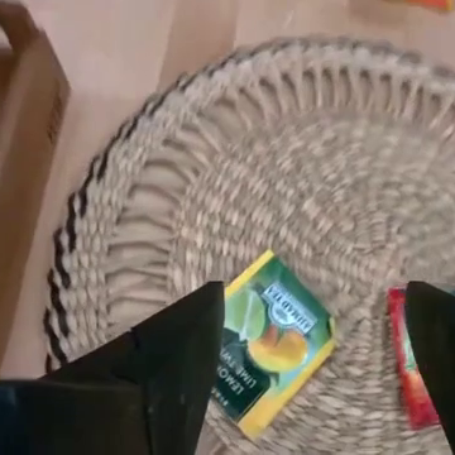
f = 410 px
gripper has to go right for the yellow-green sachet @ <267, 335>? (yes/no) No
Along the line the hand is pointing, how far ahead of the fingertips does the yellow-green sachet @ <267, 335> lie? 0.093 meters
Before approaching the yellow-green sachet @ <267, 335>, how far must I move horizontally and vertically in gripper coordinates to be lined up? 0.018 meters to the left; 0.073 meters down
